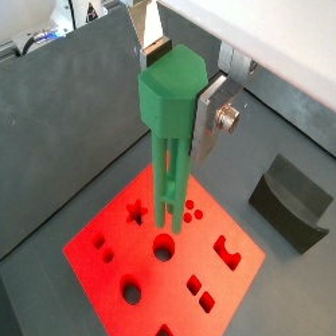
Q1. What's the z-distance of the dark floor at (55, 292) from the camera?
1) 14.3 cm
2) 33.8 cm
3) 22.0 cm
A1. 2

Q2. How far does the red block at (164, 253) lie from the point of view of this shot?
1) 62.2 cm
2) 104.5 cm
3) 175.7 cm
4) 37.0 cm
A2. 4

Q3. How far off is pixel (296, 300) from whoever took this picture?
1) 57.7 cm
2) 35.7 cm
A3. 2

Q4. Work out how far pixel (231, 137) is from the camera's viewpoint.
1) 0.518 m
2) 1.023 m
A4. 1

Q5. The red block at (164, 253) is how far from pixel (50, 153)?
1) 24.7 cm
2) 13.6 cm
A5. 1

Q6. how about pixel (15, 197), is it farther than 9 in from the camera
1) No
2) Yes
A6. 2

